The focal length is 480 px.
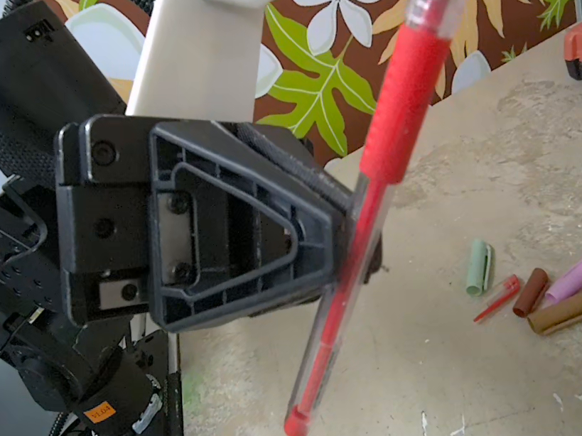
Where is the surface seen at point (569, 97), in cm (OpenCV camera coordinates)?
(32.5, -13.1, 54.8)

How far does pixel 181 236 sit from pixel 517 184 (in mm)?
411

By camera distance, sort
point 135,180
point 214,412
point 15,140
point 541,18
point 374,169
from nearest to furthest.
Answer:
point 374,169 → point 135,180 → point 15,140 → point 214,412 → point 541,18

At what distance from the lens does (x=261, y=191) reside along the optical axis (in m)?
0.134

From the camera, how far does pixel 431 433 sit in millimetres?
321

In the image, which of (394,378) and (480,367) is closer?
(480,367)

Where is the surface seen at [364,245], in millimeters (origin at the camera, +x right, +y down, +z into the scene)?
(18, 6, 112)

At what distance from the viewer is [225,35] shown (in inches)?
7.07

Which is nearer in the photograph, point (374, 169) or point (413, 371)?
point (374, 169)

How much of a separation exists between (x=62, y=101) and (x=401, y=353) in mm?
295

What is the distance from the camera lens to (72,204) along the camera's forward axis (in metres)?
0.155

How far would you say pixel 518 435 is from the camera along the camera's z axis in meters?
0.294

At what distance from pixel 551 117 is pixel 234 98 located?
471 millimetres

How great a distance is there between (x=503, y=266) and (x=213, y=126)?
32.5cm

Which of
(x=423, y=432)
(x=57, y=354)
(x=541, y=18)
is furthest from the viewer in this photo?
(x=541, y=18)

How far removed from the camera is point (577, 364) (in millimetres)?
311

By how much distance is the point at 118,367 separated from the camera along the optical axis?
1.377 ft

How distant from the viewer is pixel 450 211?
0.487 m

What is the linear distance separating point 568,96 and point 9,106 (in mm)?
564

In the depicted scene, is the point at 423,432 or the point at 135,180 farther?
the point at 423,432

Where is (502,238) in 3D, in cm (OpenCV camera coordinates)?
(19.3, 1.8, 42.7)

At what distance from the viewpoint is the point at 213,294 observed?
0.151 meters

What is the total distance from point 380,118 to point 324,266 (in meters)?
0.036
